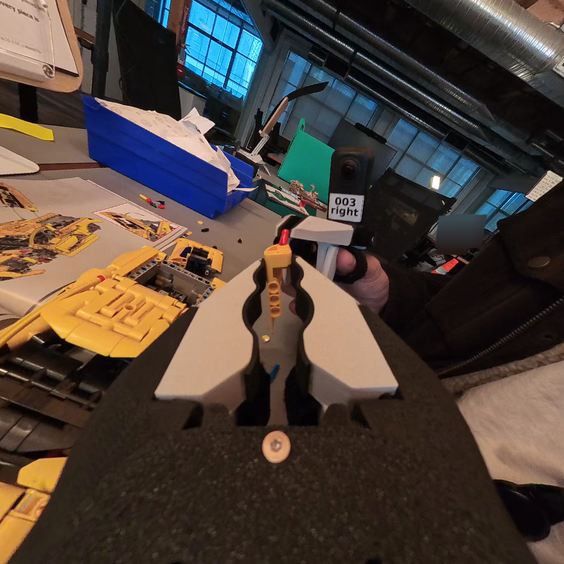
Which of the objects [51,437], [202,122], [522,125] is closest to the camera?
[51,437]

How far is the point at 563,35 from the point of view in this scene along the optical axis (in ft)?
7.62

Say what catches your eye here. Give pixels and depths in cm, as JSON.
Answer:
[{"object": "table", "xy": [250, 222], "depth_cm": 58.3}, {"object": "yellow beam", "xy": [273, 283], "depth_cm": 14.0}, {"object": "half-built yellow car", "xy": [116, 308], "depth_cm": 15.5}]

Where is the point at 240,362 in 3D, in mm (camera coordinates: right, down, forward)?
(-13, 24, 72)

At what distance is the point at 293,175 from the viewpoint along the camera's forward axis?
1341 millimetres

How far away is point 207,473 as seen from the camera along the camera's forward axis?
4.6 cm

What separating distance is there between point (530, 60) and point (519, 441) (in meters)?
4.14

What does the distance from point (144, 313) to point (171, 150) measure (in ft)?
1.28

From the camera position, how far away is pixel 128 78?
979 mm

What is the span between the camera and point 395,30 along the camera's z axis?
12.610 feet

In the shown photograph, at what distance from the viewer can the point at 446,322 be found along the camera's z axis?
29.2 centimetres

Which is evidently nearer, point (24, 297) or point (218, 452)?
point (218, 452)

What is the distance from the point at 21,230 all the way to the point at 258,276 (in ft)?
0.95

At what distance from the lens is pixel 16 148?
0.38 metres

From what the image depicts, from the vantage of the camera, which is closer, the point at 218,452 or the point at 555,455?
the point at 218,452

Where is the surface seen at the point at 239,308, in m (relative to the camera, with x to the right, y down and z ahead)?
(-0.017, 0.011, 0.093)

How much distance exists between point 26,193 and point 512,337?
1.865 ft

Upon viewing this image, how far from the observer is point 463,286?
0.30 meters
